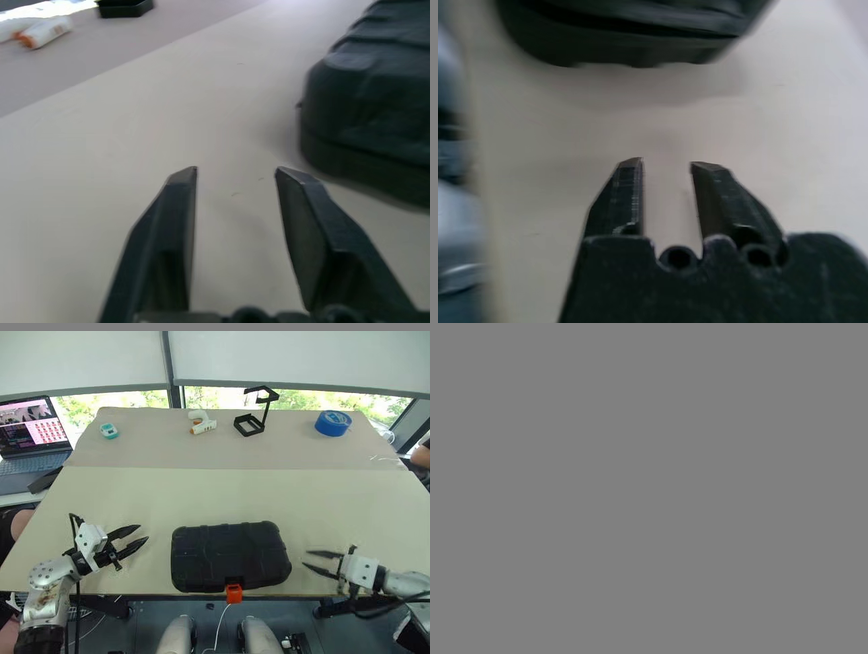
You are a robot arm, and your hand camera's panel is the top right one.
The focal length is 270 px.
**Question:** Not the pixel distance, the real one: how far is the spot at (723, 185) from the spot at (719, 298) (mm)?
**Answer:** 35

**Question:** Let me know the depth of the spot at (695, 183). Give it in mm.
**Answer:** 96

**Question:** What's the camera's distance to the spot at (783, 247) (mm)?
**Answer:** 62

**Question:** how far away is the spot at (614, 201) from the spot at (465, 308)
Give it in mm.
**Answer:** 80

